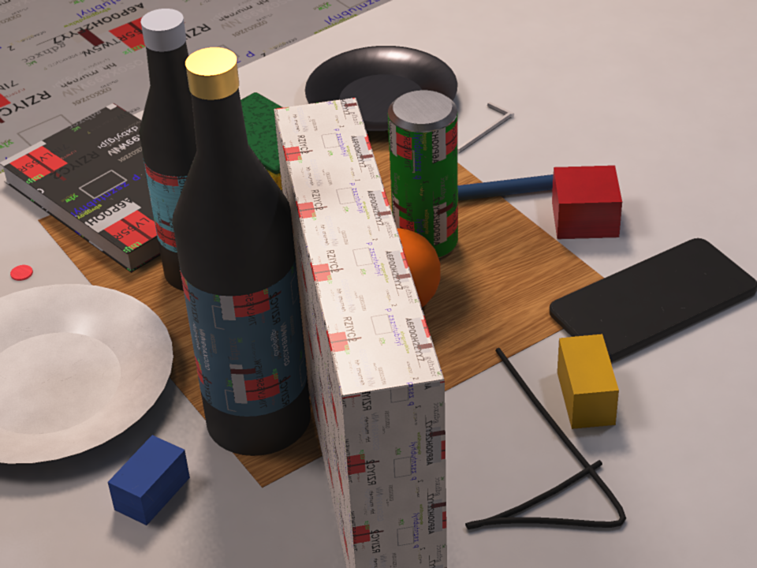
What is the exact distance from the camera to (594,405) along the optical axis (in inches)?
40.50

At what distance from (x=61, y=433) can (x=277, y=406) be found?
0.535 feet

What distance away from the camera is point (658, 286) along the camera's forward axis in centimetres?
114.0

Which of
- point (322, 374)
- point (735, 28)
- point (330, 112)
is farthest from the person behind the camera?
point (735, 28)

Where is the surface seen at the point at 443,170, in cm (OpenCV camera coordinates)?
(5.0, -8.7, 112.8)

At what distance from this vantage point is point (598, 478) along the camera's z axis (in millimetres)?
1000

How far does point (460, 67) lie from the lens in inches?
55.19

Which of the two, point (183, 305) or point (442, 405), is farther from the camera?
point (183, 305)

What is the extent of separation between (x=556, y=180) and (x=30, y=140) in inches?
61.18

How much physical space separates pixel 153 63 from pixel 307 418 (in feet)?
0.907

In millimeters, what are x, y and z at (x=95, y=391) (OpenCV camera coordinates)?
(-209, 79, 1083)

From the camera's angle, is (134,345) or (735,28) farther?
(735,28)

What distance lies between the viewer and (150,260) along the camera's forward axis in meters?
1.199

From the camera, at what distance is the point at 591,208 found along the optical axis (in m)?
1.181

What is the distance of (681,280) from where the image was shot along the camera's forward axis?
114.4 cm

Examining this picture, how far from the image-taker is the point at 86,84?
8.792ft

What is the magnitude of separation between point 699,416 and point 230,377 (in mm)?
335
